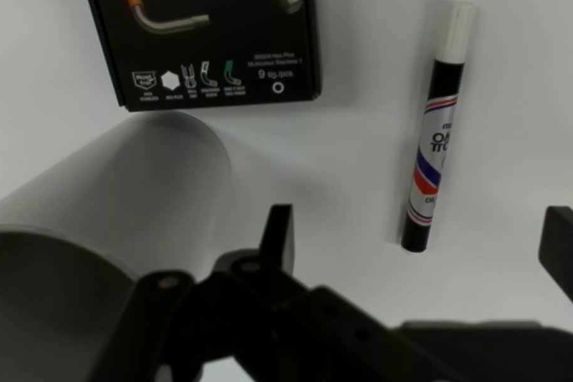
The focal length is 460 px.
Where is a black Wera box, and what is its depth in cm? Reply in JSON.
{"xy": [203, 2], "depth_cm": 19.8}
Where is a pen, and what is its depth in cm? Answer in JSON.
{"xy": [450, 57], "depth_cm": 22.7}
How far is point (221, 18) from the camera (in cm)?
20.1
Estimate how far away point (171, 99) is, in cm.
21.7
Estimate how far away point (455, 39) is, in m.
0.224
